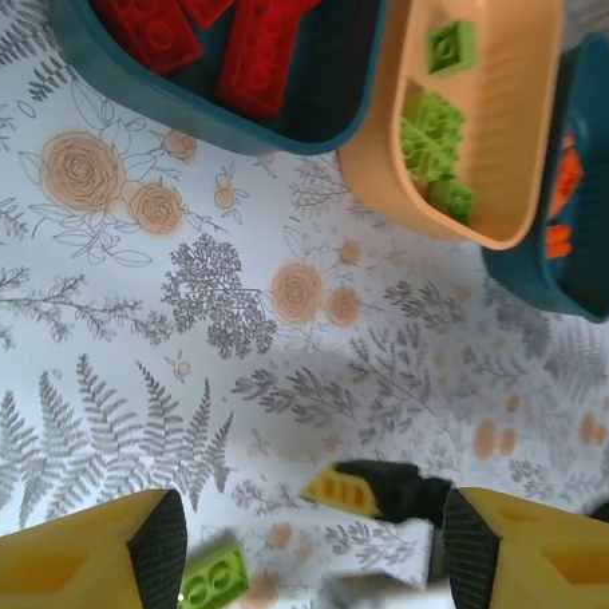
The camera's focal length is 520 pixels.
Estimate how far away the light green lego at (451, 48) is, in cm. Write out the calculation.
Physical size: about 3.7 cm
Opposite edges: (427, 50), (476, 47)
Apparent size = sqrt((476 - 427)^2 + (50 - 47)^2) = 49 px
Depth = focal length * physical size / apparent size = 520 * 3.7 / 49 = 39.3 cm
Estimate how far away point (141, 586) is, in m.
0.07
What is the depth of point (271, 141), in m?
0.25
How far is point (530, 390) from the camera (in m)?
0.54
